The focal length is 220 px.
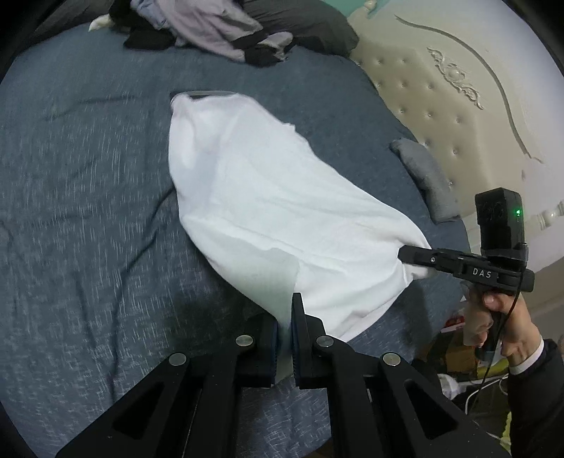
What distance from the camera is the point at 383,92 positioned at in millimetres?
877

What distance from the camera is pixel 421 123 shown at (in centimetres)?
78.2

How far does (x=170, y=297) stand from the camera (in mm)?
178

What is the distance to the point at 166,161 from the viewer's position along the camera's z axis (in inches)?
8.17

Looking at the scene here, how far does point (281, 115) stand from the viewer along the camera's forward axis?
1.133 feet

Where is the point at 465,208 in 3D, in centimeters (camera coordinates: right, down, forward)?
(81.6, -14.7, 72.0)

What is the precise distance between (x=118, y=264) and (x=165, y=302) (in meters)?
0.058

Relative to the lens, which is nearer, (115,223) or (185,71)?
(115,223)

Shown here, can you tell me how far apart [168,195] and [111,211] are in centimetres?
6.5

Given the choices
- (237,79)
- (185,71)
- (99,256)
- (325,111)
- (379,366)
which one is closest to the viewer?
(379,366)

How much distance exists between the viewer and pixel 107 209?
16.0 cm

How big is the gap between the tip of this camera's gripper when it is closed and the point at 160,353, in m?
0.127

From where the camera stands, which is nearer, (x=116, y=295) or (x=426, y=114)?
(x=116, y=295)

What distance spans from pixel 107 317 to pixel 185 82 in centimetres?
35.1

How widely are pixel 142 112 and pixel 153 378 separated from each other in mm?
298

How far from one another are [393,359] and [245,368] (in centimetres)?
5.3

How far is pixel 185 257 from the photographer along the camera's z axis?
0.198 metres

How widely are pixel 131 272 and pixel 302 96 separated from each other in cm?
48.9

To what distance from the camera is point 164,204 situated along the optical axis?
0.197m

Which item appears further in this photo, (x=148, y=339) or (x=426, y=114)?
(x=426, y=114)

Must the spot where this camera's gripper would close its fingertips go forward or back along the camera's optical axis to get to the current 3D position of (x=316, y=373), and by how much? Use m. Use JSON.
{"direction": "back", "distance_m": 0.065}

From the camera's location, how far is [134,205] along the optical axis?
0.178 meters

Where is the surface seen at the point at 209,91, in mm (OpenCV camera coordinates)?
(-122, -244, 278)

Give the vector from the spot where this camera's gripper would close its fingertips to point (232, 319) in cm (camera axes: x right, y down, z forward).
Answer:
(-5.0, 4.2, 6.8)

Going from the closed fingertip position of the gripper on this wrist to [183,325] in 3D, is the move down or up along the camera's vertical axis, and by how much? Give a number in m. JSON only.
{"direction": "down", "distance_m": 0.042}

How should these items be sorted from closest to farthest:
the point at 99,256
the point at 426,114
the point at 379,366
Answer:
1. the point at 379,366
2. the point at 99,256
3. the point at 426,114

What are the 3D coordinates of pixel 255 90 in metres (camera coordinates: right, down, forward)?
(-0.054, -0.290, 0.343)
